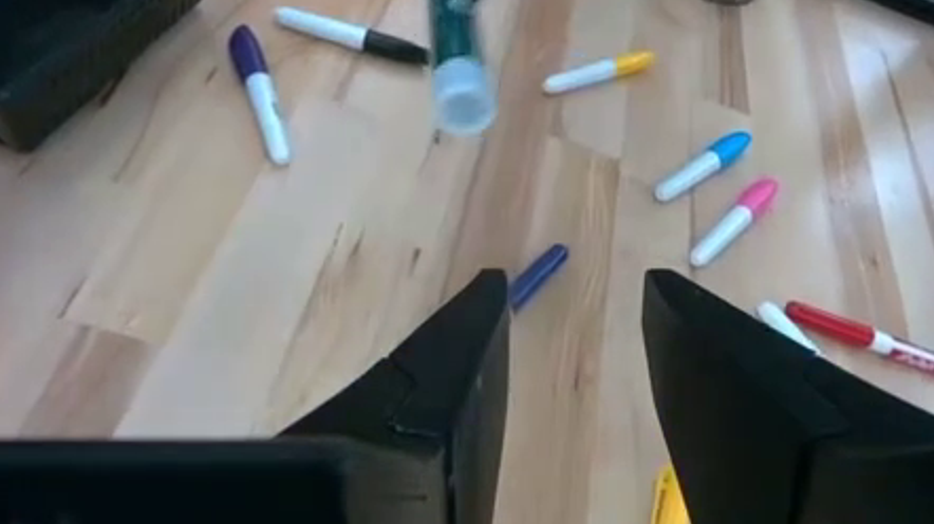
Prompt: How far forward, along the gripper's axis, is the yellow-capped marker at (607, 70) from the tips of the jaws, in millimetres? Return JSON.
Response: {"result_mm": 328}

Prompt: What is the lateral distance, with direction, from the gripper tips to the pink marker at (757, 197), in millimetres? Return JSON. Count left as positive.
Response: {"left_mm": -121}

Prompt: Range to the pink marker at (757, 197), in millimetres? Return JSON.
Response: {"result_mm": 381}

Prompt: Is the yellow-capped marker at (607, 70) further left than the gripper is? Return JSON.
Response: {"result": false}

